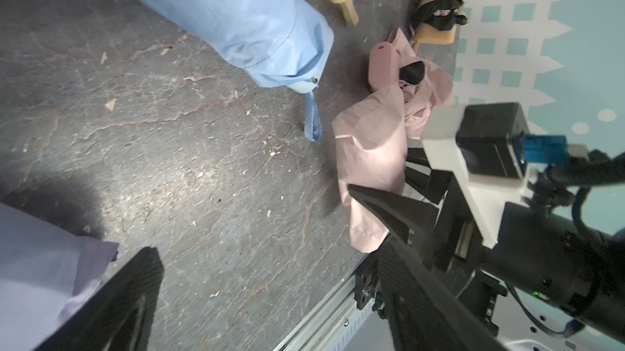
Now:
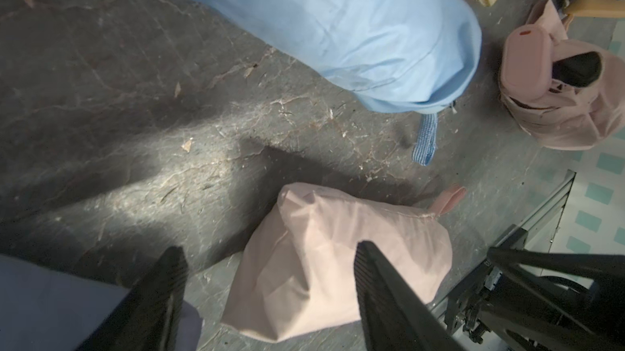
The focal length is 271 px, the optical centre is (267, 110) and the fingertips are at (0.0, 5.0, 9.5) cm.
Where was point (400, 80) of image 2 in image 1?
[272, 56]
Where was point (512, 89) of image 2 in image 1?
[376, 87]
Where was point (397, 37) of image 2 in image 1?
[264, 24]
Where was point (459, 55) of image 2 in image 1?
[313, 44]
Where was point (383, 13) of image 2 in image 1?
[251, 5]
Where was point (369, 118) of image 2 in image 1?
[269, 102]
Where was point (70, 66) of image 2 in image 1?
[11, 27]
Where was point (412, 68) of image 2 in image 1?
[279, 48]
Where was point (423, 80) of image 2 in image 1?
[289, 57]
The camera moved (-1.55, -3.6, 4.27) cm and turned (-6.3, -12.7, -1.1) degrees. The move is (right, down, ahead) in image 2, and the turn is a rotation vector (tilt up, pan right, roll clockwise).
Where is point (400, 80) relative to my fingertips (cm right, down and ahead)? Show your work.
In image 1: (272, 56)
Lens distortion: small
Without the rotation = (272, 56) rotated by (6.3, 12.7, 1.1) degrees = (336, 23)
Disparity in x = 336 - 400 = -64 px
Pixels from centre = 336 - 267 = 69 px
Depth = (focal length * move right - pixels from centre * move ahead) / disparity = (271 * (-1.55) - 69 * 4.27) / (-64) = (-420.05 - 294.63) / (-64) = -714.68 / (-64) = 11.2 cm
Right of the camera = (x - centre x) * depth / focal length = (400 - 267) * 11.2 / 271 = 5.5 cm
Down from the camera = (y - centre y) * depth / focal length = (80 - 110) * 11.2 / 271 = -1.2 cm
Offset = (right, down, depth) - fingertips = (5.5, -1.2, 11.2) - (0.0, 5.0, 9.5) = (5.5, -6.2, 1.7) cm
Would the fingertips close on that exact spot? no
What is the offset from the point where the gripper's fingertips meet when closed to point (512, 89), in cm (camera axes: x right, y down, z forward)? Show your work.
In image 1: (376, 87)
Lens distortion: small
Without the rotation = (376, 87) rotated by (6.3, 12.7, 1.1) degrees = (458, 55)
Disparity in x = 458 - 512 = -54 px
Pixels from centre = 458 - 267 = 191 px
Depth = (focal length * move right - pixels from centre * move ahead) / disparity = (271 * (-1.55) - 191 * 4.27) / (-54) = (-420.05 - 815.57) / (-54) = -1235.62 / (-54) = 22.9 cm
Right of the camera = (x - centre x) * depth / focal length = (512 - 267) * 22.9 / 271 = 20.7 cm
Down from the camera = (y - centre y) * depth / focal length = (89 - 110) * 22.9 / 271 = -1.8 cm
Offset = (right, down, depth) - fingertips = (20.7, -1.8, 22.9) - (0.0, 5.0, 9.5) = (20.7, -6.8, 13.4) cm
Would the fingertips close on that exact spot? no
